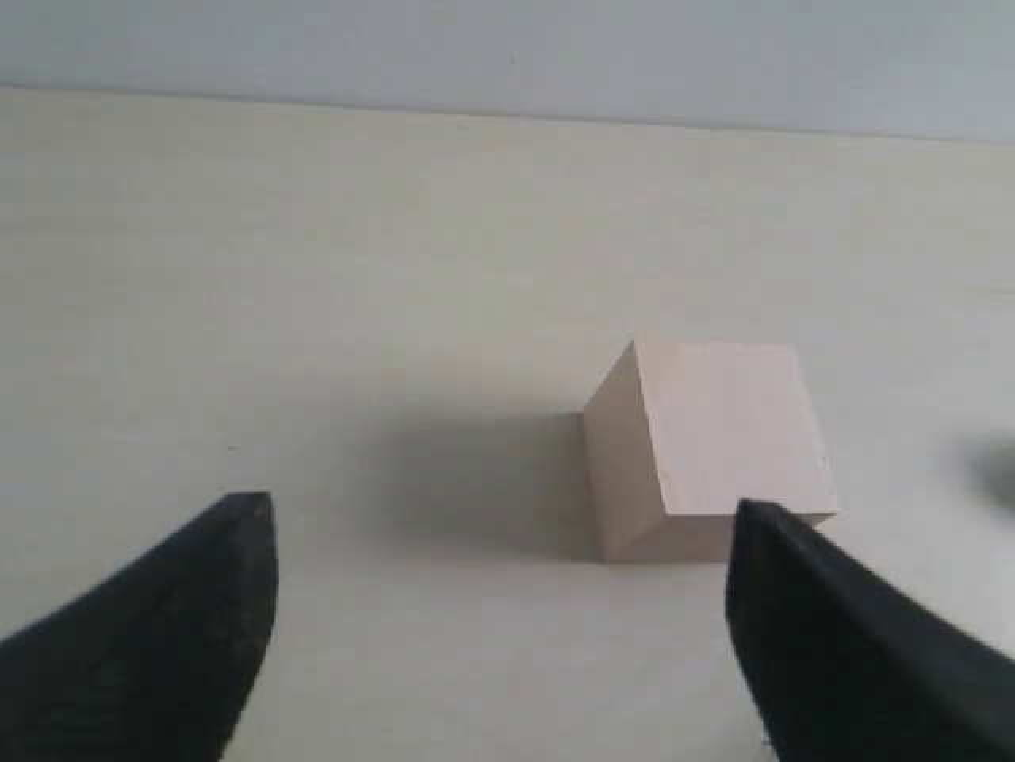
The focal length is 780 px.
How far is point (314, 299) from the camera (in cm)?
40.7
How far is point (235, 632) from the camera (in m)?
0.103
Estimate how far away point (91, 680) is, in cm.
6.9
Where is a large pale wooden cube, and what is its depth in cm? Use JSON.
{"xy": [709, 450], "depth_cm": 32.3}
